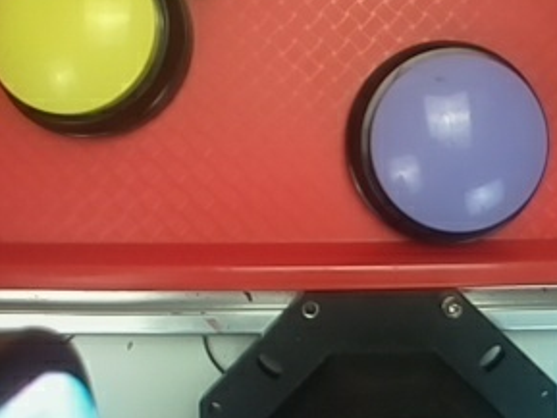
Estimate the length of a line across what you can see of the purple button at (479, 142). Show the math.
Real size ≈ 7.6 cm
Edges: (357, 142), (548, 142)
Apparent size = 548 - 357 = 191 px
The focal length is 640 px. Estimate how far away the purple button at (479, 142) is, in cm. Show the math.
Distance = focal length * real size / apparent size = 640 * 7.6 / 191 = 25.5 cm
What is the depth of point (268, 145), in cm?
28.2
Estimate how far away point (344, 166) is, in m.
0.282
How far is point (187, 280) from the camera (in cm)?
26.4
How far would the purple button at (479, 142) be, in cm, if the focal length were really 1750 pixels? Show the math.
Distance = focal length * real size / apparent size = 1750 * 7.6 / 191 = 69.6 cm
